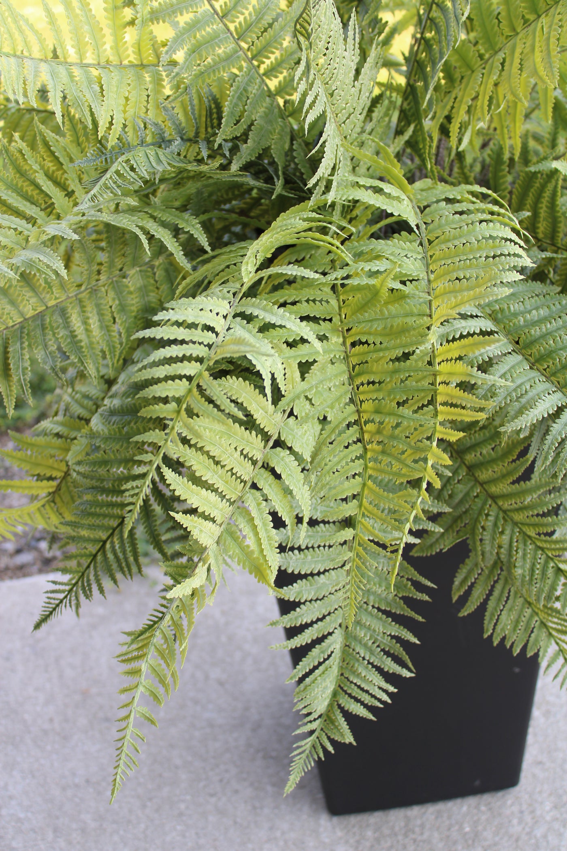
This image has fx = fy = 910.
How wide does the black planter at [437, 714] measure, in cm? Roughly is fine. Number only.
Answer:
25
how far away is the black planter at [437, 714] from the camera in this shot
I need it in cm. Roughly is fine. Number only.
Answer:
100
